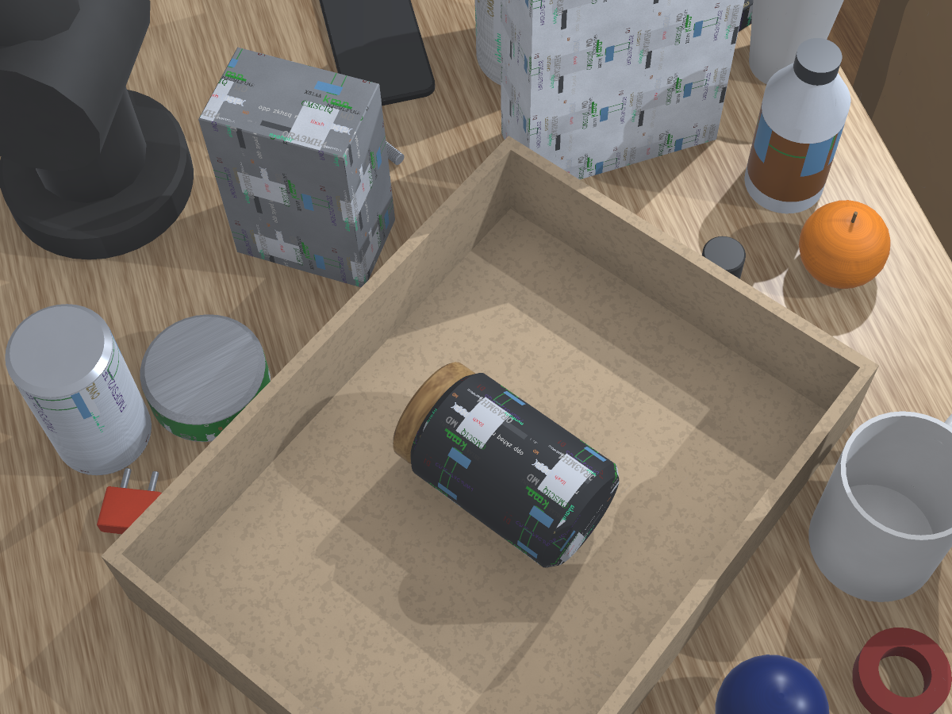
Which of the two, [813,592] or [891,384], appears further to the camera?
[891,384]

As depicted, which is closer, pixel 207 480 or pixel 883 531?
pixel 883 531

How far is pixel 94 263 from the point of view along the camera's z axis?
3.527ft

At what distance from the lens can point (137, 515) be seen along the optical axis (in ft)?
3.157

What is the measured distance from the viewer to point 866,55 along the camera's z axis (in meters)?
1.608

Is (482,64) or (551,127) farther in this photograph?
(482,64)

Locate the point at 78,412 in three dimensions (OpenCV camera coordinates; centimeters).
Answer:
(-24.7, 3.4, 90.8)

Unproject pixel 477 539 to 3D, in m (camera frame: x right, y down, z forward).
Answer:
(0.001, 0.120, 0.961)

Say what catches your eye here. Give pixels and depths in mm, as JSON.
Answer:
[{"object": "charger", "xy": [125, 504], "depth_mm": 966}]

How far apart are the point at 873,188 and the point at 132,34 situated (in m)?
0.547

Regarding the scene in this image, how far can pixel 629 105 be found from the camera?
41.07 inches

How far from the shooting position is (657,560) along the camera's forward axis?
95.2cm

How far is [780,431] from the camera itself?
0.995 meters

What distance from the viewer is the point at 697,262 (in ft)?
3.205

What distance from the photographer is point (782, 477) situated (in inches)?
35.44

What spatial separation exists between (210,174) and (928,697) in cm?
62.9

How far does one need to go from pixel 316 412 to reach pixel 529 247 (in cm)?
20.0

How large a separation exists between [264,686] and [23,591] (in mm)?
208
